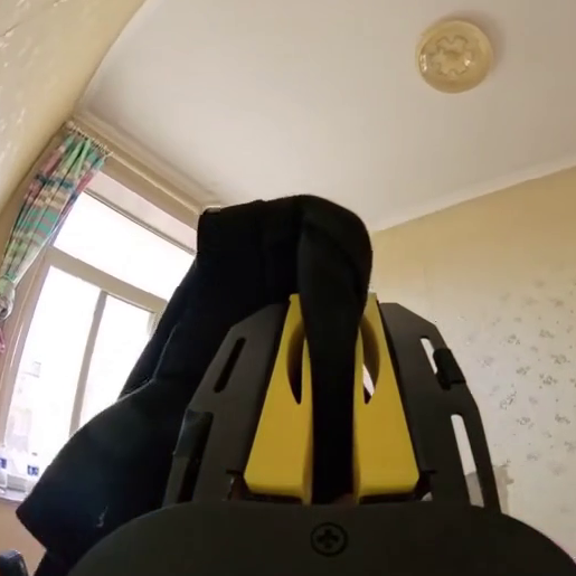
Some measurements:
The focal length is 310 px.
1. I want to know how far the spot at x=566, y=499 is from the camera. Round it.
107 cm
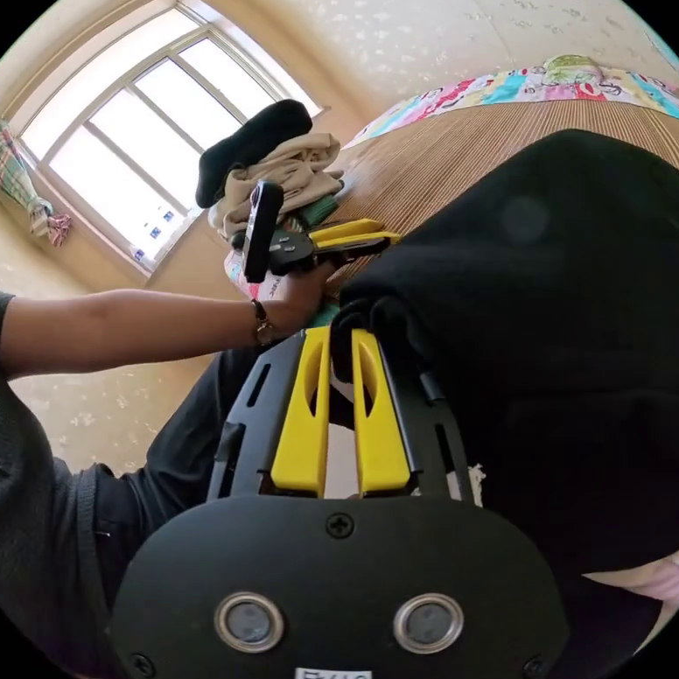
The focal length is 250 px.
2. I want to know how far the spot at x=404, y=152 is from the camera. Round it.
54 cm
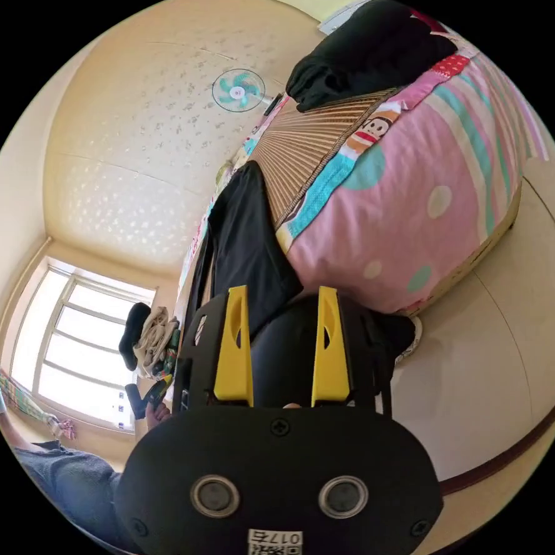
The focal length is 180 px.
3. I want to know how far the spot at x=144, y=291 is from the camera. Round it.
191 cm
